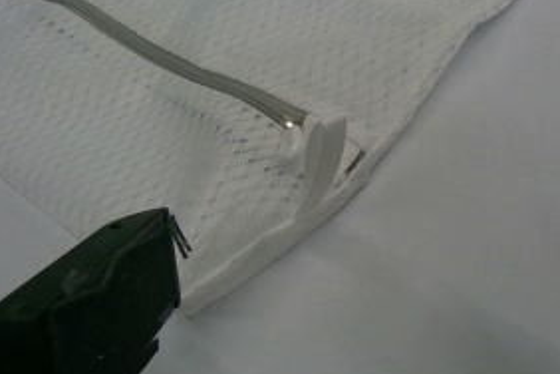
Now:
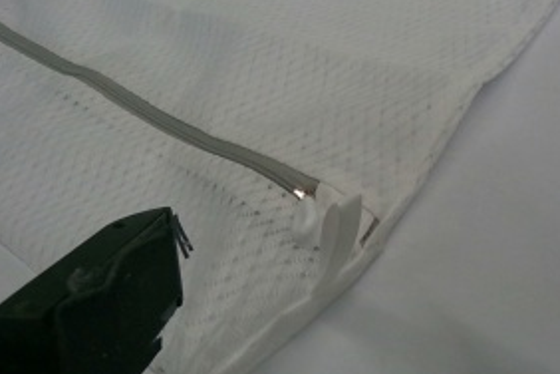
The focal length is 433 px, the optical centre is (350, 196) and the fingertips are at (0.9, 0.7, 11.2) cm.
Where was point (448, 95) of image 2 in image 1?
[441, 34]
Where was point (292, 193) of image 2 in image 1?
[280, 124]
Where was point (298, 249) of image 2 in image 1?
[283, 175]
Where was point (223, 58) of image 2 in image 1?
out of view
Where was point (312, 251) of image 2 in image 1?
[297, 178]
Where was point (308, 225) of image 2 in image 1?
[294, 153]
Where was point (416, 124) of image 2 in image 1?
[407, 61]
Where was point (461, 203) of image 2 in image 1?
[448, 141]
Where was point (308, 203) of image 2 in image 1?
[295, 133]
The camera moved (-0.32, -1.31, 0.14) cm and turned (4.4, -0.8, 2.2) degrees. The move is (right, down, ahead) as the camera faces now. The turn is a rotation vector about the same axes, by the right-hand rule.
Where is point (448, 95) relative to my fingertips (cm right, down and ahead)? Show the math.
Match in image 1: (441, 34)
Lens distortion: small
Without the rotation = (441, 34) rotated by (-4.4, 0.8, -2.2) degrees = (439, 67)
Disparity in y = 67 − 95 = -28 px
Pixels from centre = 67 − 196 = -129 px
Depth = (focal length × move down − pixels from centre × move ahead) ÷ disparity = (433 × (-1.31) − (-129) × 0.14) ÷ (-28) = (-567.23 − (-18.06)) ÷ (-28) = -549.17 ÷ (-28) = 19.6 cm
Right of the camera = (x − centre x) × depth ÷ focal length = (448 − 350) × 19.6 ÷ 433 = 4.4 cm
Down from the camera = (y − centre y) × depth ÷ focal length = (95 − 196) × 19.6 ÷ 433 = -4.6 cm
Offset = (right, down, depth) − fingertips = (4.4, -4.6, 19.6) − (0.9, 0.7, 11.2) = (3.5, -5.3, 8.4) cm
Between the fingers? no
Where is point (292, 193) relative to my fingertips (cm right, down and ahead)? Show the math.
Match in image 1: (280, 124)
Lens distortion: small
Without the rotation = (280, 124) rotated by (-4.4, 0.8, -2.2) degrees = (285, 160)
Disparity in y = 160 − 193 = -33 px
Pixels from centre = 160 − 196 = -36 px
Depth = (focal length × move down − pixels from centre × move ahead) ÷ disparity = (433 × (-1.31) − (-36) × 0.14) ÷ (-33) = (-567.23 − (-5.04)) ÷ (-33) = -562.19 ÷ (-33) = 17.0 cm
Right of the camera = (x − centre x) × depth ÷ focal length = (292 − 350) × 17.0 ÷ 433 = -2.3 cm
Down from the camera = (y − centre y) × depth ÷ focal length = (193 − 196) × 17.0 ÷ 433 = -0.1 cm
Offset = (right, down, depth) − fingertips = (-2.3, -0.1, 17.0) − (0.9, 0.7, 11.2) = (-3.2, -0.8, 5.8) cm
Between the fingers? no
